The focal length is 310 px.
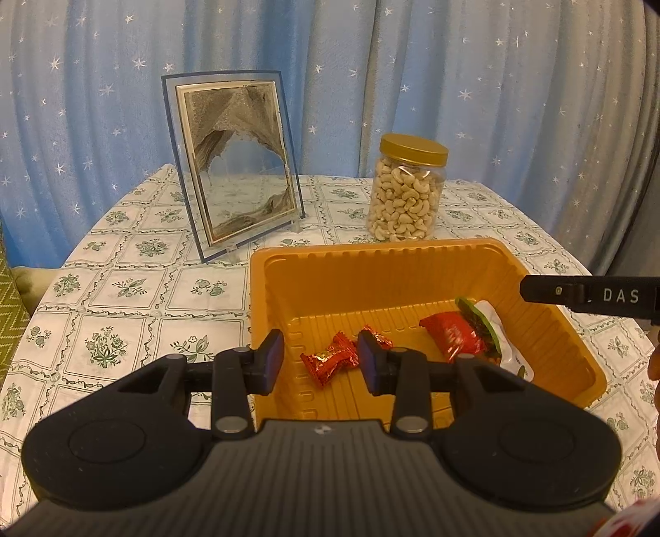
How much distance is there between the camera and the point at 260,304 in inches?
8.67

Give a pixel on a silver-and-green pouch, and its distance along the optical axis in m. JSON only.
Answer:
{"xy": [498, 326], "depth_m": 0.266}

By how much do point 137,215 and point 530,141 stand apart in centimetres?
101.3

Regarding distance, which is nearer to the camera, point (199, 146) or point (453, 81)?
point (199, 146)

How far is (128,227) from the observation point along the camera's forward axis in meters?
0.41

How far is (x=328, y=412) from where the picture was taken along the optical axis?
0.22 meters

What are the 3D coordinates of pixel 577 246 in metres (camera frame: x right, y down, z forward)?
(1.081, -0.064, 0.972)

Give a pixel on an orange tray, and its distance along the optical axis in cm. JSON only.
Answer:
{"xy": [371, 256], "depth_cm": 28.4}

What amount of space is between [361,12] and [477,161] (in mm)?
453

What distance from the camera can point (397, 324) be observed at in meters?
0.29

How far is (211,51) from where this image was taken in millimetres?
490

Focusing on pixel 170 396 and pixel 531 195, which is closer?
pixel 170 396

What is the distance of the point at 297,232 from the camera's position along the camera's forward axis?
43.0cm

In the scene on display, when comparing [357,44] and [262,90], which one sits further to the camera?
[357,44]

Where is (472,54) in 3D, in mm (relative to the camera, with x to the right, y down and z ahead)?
(345, -476, 529)

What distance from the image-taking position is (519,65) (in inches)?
23.13

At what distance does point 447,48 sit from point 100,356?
2.707 ft

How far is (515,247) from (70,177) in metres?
0.96

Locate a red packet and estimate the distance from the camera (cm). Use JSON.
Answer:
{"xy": [450, 335], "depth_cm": 24.9}

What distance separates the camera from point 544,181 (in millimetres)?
741
